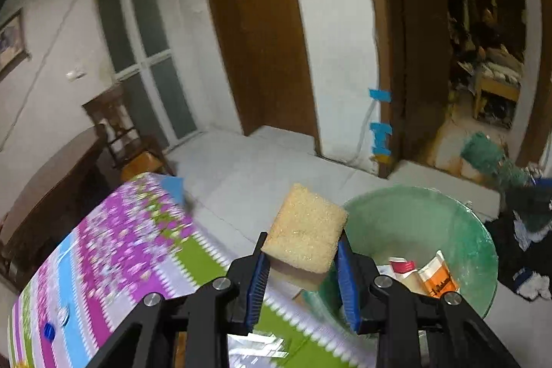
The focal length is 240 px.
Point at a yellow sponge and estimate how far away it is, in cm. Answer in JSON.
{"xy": [304, 234], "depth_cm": 10.7}
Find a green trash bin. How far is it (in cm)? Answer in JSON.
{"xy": [401, 222], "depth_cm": 34.7}
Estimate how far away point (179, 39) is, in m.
1.76
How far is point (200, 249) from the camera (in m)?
0.28
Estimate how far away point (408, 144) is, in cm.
144.3
